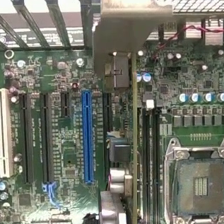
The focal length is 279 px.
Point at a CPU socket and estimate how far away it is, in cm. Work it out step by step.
Position in the image: (200, 184)
Edge pixels: (200, 147), (200, 223)
Apparent size = 223 - 147 = 76 px
True size ~ 7.9 cm
Depth = focal length * true size / apparent size = 279 * 7.9 / 76 = 29.0 cm
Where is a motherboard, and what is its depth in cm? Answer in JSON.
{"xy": [206, 89], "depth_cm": 28.1}
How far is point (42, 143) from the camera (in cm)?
27.8
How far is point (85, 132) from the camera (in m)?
0.277
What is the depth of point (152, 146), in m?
0.282
